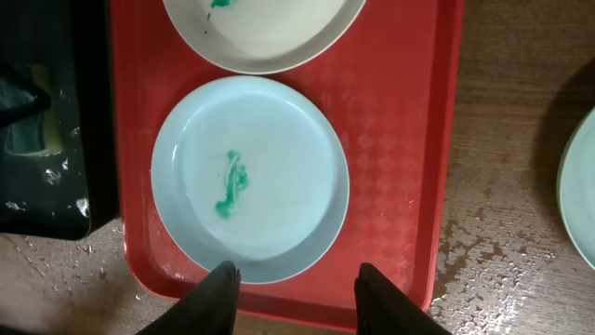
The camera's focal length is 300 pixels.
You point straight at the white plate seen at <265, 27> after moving three centimetres to the left and seven centimetres up.
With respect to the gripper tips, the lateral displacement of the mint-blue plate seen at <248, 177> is four centimetres to the left.
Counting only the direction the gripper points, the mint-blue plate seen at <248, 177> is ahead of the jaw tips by eighteen centimetres.
